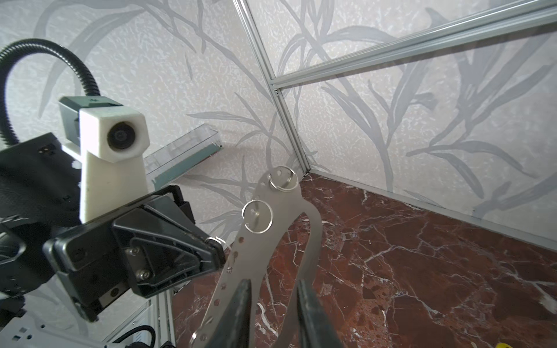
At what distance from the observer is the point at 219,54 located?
673mm

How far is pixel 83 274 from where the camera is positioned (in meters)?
0.132

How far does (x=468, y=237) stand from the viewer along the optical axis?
0.431 m

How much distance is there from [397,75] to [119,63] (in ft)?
2.355

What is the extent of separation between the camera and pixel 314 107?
2.291ft

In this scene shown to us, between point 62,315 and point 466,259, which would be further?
point 62,315

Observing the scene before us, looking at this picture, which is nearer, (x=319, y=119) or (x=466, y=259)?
(x=466, y=259)

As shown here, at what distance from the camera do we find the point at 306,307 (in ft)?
0.235

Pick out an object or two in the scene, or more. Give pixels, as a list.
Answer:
- keyring (219, 241)

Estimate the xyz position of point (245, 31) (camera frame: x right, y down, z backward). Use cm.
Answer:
(-9.2, -48.1, -69.8)

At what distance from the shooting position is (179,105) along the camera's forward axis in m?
0.644

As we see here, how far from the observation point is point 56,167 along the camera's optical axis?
0.173 metres

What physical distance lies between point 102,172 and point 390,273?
1.776 feet

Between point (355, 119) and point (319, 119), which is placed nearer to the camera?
point (355, 119)

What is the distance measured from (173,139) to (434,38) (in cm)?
69.5

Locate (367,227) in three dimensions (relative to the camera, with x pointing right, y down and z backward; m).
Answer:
(0.274, 0.139, -0.559)

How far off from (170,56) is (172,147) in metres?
0.261

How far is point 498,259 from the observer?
38.1 centimetres
